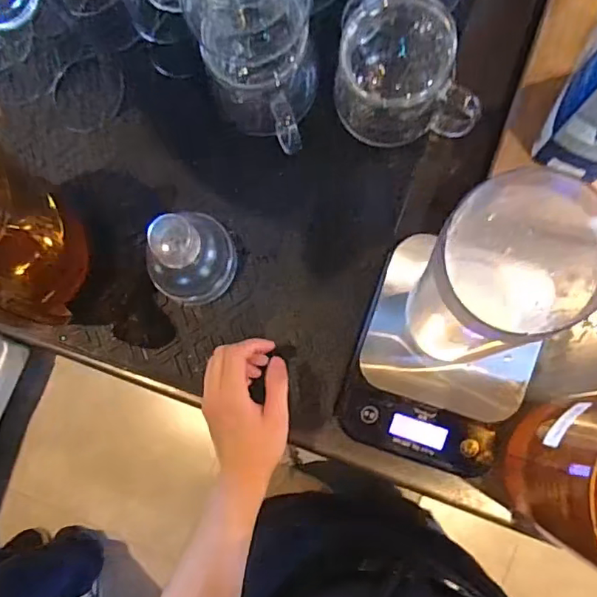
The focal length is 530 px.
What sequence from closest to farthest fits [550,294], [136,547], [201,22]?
[550,294], [201,22], [136,547]

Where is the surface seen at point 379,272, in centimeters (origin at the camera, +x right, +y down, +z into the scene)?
(7.5, -1.8, 53.7)

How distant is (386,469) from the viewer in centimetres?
50.6

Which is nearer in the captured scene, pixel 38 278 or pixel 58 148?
pixel 38 278

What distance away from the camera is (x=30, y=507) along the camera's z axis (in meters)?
1.303

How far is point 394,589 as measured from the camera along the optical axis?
431 mm

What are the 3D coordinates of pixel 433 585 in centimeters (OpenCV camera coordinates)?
(12.2, 26.5, 45.4)

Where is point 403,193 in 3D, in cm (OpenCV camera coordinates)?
(9.8, -9.2, 55.2)

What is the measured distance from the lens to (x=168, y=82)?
607 mm

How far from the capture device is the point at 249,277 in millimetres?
556

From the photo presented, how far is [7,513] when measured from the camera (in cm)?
126.8

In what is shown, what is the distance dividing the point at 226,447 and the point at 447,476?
0.214m

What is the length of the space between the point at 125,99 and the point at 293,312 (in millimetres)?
300

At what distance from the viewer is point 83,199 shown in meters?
0.589

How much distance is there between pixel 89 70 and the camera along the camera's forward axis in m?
0.616

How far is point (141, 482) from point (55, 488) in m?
0.232

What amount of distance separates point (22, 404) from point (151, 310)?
97.9 cm

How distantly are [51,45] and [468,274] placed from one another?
19.54 inches

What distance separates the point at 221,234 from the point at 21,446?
112.6 centimetres

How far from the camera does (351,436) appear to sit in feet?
1.667

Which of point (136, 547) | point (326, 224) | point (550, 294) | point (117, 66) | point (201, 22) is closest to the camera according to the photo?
point (550, 294)

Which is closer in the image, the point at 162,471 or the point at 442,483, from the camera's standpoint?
the point at 442,483

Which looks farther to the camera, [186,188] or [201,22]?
[186,188]
